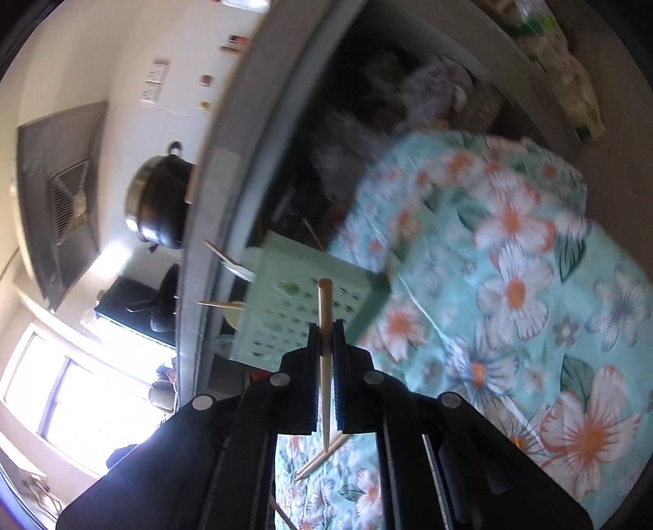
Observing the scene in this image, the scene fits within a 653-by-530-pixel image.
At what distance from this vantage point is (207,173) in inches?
13.44

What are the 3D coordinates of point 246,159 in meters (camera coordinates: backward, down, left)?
(-0.335, -0.163, 0.114)

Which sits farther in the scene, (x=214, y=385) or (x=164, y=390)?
(x=164, y=390)

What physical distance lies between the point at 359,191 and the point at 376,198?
90 mm

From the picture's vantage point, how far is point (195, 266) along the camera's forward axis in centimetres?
44.2

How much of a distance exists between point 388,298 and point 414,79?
0.475m

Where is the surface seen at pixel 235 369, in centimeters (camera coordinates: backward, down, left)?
(-98.3, 43.6, 38.4)

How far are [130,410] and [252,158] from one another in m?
1.763

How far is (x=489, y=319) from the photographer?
13.8cm

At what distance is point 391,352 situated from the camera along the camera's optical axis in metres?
0.212

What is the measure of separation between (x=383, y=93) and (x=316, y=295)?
0.508 metres

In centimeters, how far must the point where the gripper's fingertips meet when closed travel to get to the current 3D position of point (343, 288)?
12.4

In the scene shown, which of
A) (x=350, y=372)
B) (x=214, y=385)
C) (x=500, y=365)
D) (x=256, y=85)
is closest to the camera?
(x=350, y=372)

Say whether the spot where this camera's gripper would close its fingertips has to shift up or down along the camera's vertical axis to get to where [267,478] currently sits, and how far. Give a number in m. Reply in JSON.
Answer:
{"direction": "down", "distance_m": 0.017}

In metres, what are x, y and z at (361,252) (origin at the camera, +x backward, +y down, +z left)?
(-0.344, -0.024, -0.053)

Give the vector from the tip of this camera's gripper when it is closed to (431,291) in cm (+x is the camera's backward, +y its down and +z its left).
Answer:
(-6.7, -1.8, -8.9)

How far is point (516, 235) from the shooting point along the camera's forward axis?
0.442ft

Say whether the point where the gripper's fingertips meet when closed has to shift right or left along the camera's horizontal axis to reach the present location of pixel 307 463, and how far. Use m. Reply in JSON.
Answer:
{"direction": "left", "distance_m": 0.023}

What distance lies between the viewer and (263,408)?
6.6cm

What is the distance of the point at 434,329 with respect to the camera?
0.183 metres

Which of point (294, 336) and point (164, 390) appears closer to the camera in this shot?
point (294, 336)

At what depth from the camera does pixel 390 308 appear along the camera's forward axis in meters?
0.234

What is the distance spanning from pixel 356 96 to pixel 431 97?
226 mm

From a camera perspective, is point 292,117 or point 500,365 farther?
point 292,117

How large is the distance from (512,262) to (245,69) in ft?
1.242

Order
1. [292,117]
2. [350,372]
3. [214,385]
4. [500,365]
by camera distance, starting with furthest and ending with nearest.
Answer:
[214,385] > [292,117] > [500,365] > [350,372]

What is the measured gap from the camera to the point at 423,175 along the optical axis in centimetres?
26.0
